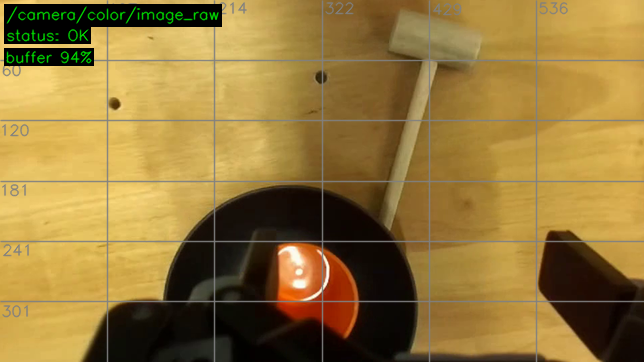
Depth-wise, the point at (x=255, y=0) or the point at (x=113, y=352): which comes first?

The point at (x=113, y=352).

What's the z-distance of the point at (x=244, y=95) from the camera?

37.9 cm.

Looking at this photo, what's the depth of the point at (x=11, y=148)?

38.0 cm.

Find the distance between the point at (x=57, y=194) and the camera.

38.4 cm.

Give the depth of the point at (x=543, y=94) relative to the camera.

38.2 cm.

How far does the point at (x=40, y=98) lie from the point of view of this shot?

37.7 cm.

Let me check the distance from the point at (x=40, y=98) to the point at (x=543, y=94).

38.5 cm.

